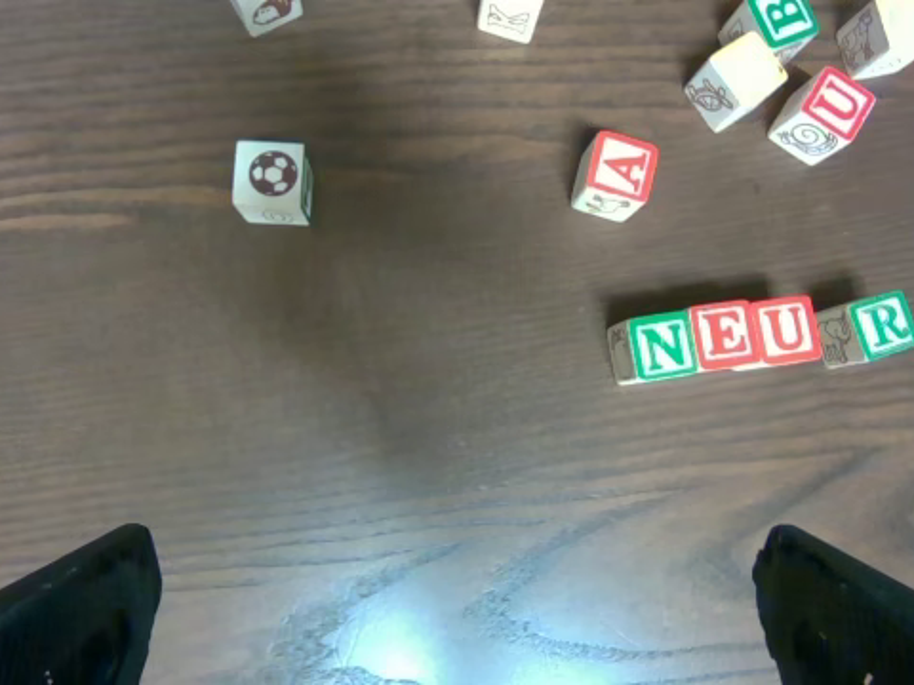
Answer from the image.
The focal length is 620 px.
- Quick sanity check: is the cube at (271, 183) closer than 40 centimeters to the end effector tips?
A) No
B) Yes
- B
